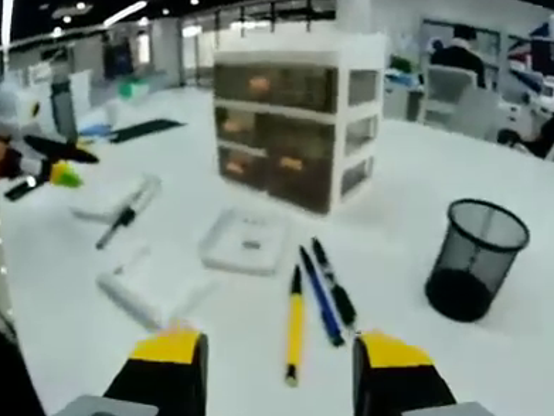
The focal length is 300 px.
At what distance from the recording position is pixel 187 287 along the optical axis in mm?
298

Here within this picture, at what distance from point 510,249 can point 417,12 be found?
18.496 feet

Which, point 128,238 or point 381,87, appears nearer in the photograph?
point 128,238

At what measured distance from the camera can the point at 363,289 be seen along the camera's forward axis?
296mm

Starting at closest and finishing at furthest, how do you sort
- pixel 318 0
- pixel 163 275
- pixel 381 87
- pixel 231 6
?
1. pixel 163 275
2. pixel 381 87
3. pixel 318 0
4. pixel 231 6

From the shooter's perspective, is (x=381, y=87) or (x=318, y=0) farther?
(x=318, y=0)

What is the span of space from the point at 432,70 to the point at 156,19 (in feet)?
19.368

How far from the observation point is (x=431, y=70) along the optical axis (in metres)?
1.945

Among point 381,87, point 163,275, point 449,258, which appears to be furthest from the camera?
point 381,87

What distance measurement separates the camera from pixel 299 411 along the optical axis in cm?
18.4

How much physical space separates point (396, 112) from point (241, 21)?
4.655 m

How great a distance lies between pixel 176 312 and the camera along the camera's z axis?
0.875ft

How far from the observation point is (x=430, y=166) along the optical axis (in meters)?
0.607

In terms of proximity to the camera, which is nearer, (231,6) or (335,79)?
(335,79)

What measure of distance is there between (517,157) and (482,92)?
68.8cm

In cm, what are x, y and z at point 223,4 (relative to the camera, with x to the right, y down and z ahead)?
(-120.3, -439.3, 536.6)

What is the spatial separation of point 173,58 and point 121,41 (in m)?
1.301

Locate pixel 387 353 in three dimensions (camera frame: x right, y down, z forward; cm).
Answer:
(3.6, 4.9, 8.7)

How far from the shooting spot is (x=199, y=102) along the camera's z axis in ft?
4.387

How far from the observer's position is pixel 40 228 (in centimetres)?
38.2

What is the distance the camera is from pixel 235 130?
18.05 inches

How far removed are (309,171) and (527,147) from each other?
2.426 m

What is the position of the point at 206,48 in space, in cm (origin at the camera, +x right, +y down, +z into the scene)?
(-158.1, -348.6, 581.5)
